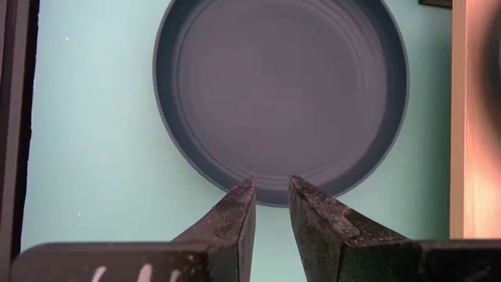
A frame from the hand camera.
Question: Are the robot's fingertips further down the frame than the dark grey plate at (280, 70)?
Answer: Yes.

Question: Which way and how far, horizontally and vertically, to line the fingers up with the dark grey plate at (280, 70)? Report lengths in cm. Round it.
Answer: Right: 1 centimeter, then up: 4 centimeters.

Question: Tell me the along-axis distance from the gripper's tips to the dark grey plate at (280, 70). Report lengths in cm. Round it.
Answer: 11 centimeters.

